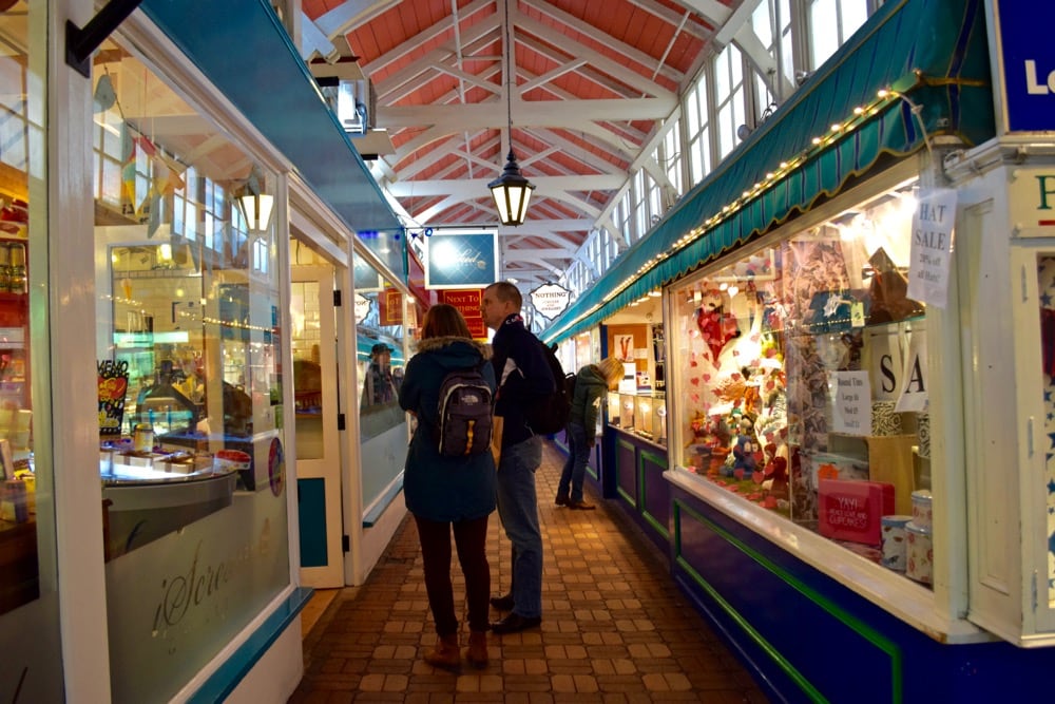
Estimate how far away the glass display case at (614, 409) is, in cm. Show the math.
Endpoints: (615, 391), (615, 426)
True span ~ 38.4 cm
Span in pixels = 426 - 391 = 35 px
Focal length ~ 690 px
Depth = focal length * true span / span in pixels = 690 * 38.4 / 35 = 757.0 cm
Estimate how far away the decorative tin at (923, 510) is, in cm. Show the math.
Endpoints: (923, 489), (923, 530)
True span ~ 12.9 cm
Span in pixels = 530 - 489 = 41 px
Depth = focal length * true span / span in pixels = 690 * 12.9 / 41 = 217.1 cm
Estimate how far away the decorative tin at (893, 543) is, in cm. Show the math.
Endpoints: (897, 515), (892, 570)
True span ~ 18.9 cm
Span in pixels = sqrt((897 - 892)**2 + (570 - 515)**2) = 55 px
Depth = focal length * true span / span in pixels = 690 * 18.9 / 55 = 237.1 cm
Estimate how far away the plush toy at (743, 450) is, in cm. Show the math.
Endpoints: (746, 414), (744, 479)
True span ~ 38.2 cm
Span in pixels = sqrt((746 - 744)**2 + (479 - 414)**2) = 65 px
Depth = focal length * true span / span in pixels = 690 * 38.2 / 65 = 405.5 cm
